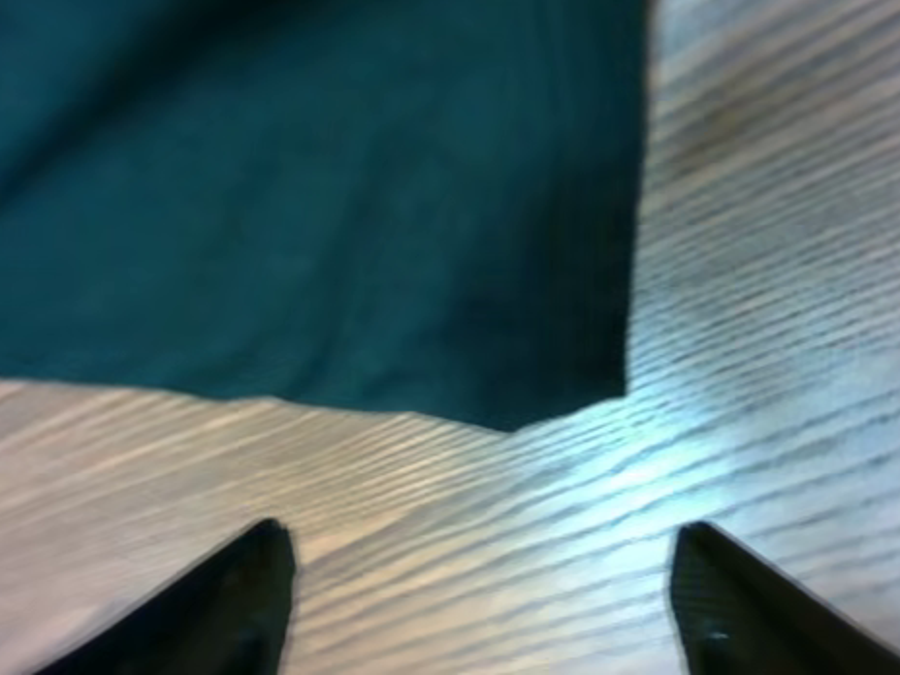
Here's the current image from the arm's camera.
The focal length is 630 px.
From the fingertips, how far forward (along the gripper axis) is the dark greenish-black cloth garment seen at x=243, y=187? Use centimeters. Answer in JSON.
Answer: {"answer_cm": 8.8}
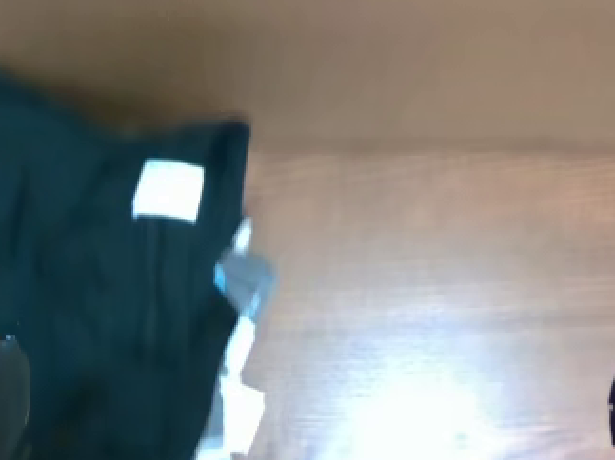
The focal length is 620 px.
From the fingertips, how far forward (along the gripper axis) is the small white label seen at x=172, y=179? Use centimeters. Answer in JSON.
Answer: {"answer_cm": 23.3}
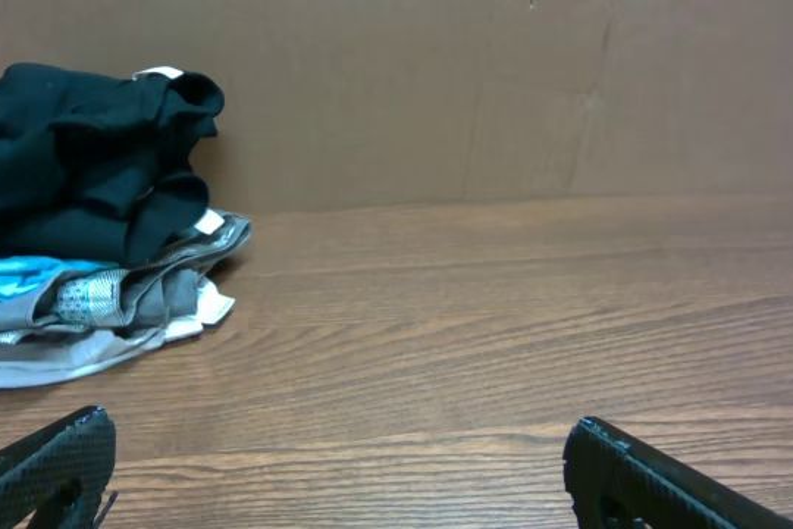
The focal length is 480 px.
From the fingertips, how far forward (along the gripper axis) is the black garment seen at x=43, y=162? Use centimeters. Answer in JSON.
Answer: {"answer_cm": 23.2}
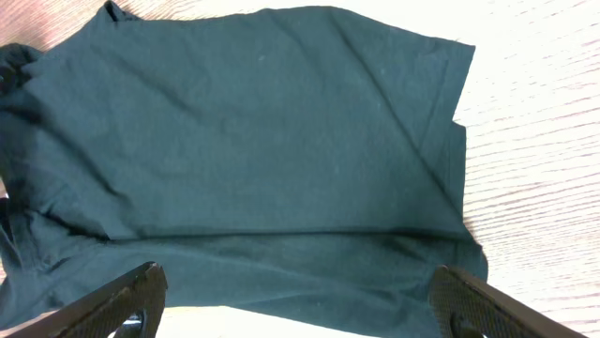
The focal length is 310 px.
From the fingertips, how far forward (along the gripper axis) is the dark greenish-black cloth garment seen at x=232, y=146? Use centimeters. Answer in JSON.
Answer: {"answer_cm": 23.9}
